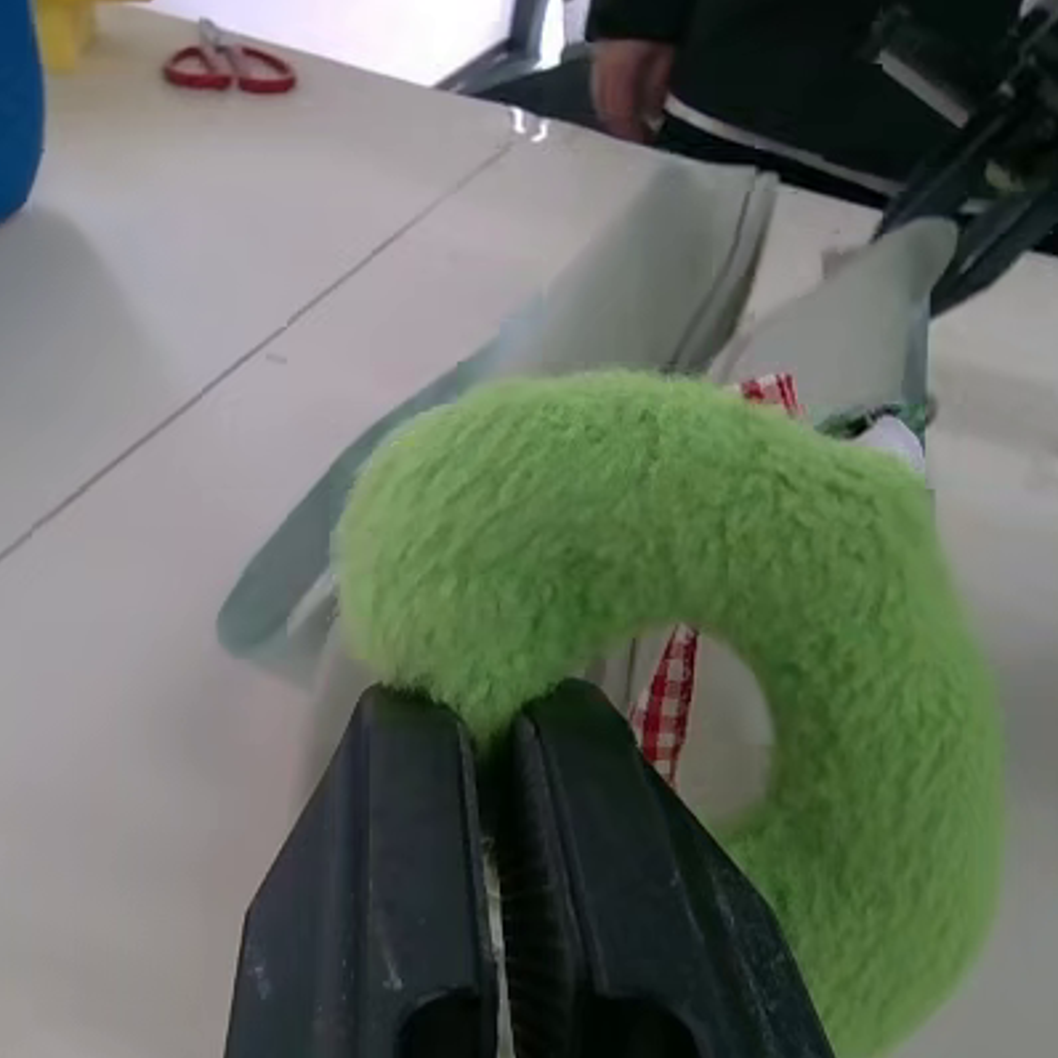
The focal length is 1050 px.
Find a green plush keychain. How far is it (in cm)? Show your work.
Location: (719, 620)
Endpoints: (444, 405), (1000, 867)
Size in pixels = √((1000 - 444)² + (867 - 405)²) = 723 px
Actual size ≈ 6.0 cm
Distance from the camera = focal length · actual size / size in pixels = 1050 · 6.0 / 723 = 8.7 cm
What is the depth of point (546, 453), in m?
0.08
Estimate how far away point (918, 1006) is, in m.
0.09
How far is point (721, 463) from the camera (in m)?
0.08
